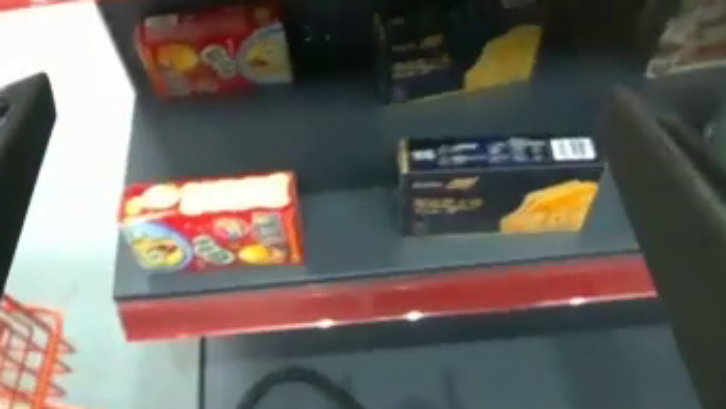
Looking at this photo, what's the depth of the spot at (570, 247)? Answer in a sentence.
Along the camera's viewing axis, the spot at (570, 247) is 65.7 cm out.

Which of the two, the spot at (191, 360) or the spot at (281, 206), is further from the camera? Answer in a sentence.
Between the spot at (281, 206) and the spot at (191, 360), the one that lies farther from the camera is the spot at (191, 360).

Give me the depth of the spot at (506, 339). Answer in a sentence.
The spot at (506, 339) appears at a camera distance of 105.6 cm.

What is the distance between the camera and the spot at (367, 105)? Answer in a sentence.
Along the camera's viewing axis, the spot at (367, 105) is 72.2 cm out.

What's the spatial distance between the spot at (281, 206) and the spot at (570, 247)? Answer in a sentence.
The Euclidean distance from the spot at (281, 206) to the spot at (570, 247) measures 26.2 cm.

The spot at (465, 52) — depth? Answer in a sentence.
The z-distance from the camera to the spot at (465, 52) is 68.9 cm.

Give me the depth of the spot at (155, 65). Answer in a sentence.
The camera's distance to the spot at (155, 65) comes out to 71.4 cm.

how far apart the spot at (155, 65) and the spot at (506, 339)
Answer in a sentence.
From the spot at (155, 65) to the spot at (506, 339) it is 64.0 cm.

